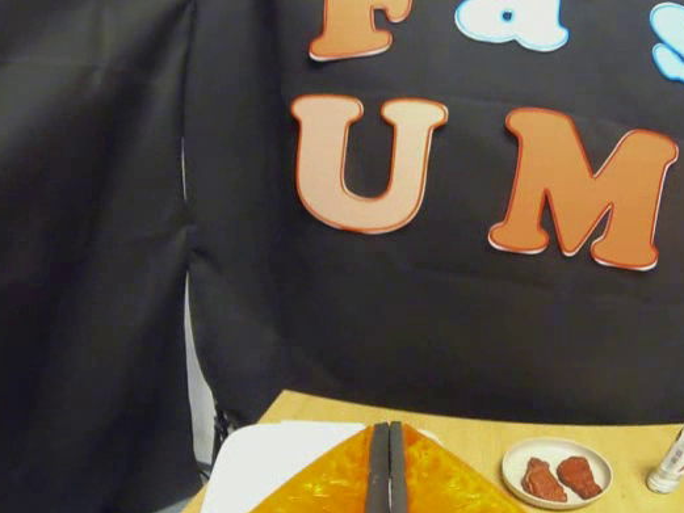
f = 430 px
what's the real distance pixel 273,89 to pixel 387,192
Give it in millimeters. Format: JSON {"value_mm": 367}
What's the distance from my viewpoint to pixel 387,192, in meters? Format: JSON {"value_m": 0.802}
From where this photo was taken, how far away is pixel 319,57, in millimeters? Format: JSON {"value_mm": 765}
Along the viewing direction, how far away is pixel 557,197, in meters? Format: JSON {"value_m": 0.674}
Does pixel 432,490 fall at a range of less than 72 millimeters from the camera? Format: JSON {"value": false}
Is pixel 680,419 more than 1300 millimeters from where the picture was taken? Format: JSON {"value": false}
